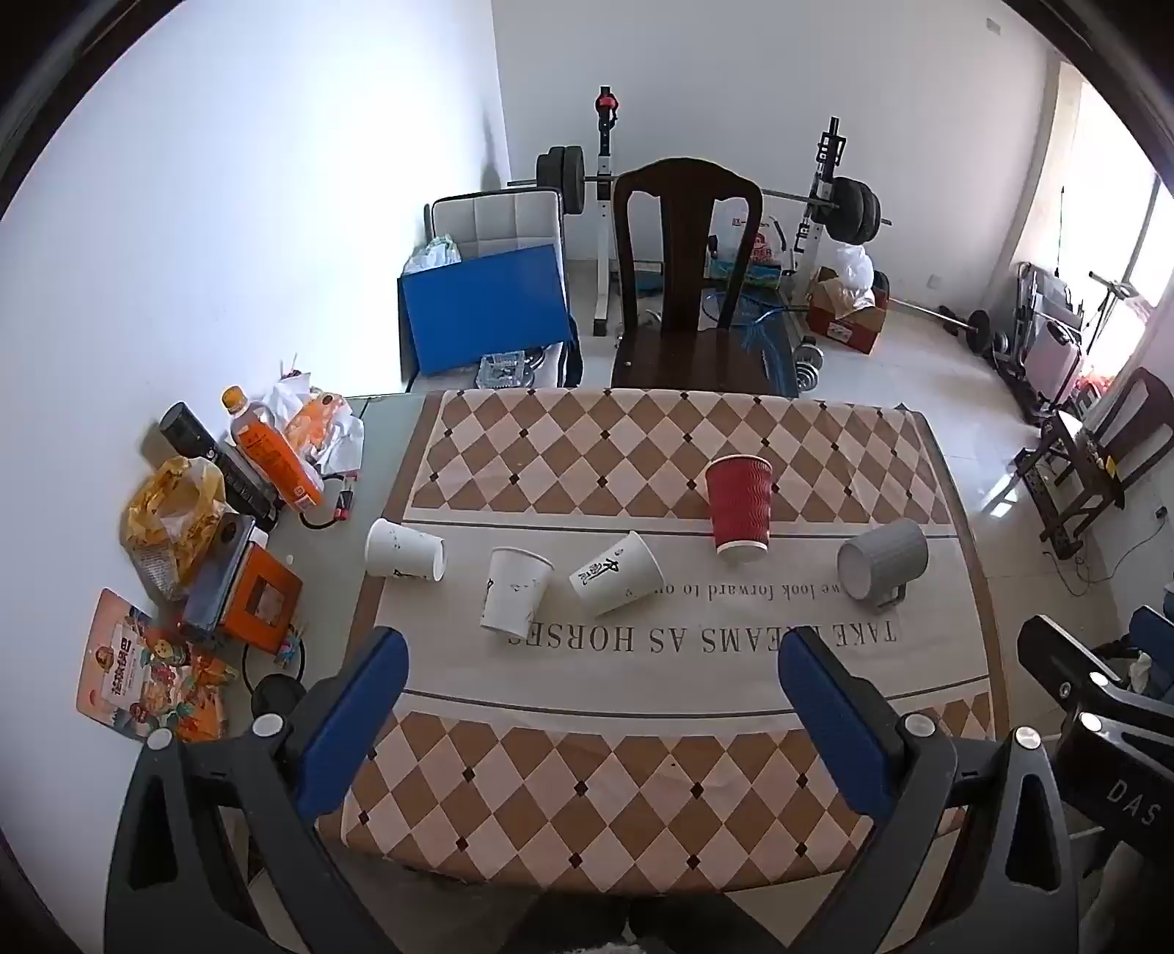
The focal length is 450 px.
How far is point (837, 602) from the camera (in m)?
0.50
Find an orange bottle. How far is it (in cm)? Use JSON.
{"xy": [263, 445], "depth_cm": 47.7}
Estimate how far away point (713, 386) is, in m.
1.19
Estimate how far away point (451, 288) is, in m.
1.09
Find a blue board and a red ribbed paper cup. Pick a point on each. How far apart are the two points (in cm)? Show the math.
Blue board: pixel (470, 310), depth ~ 113.1 cm
Red ribbed paper cup: pixel (739, 478), depth ~ 51.8 cm
Difference across the image ~ 70.5 cm
Depth difference = 113.1 - 51.8 = 61.3 cm
Distance = sqrt(difference across the image**2 + depth difference**2) = sqrt(70.5**2 + 61.3**2) = 93.4 cm
